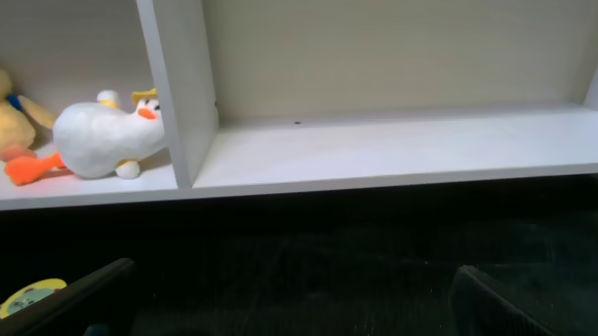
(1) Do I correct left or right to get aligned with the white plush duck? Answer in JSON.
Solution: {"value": "left"}
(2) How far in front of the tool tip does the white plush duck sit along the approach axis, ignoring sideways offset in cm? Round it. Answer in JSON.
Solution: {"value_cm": 21}
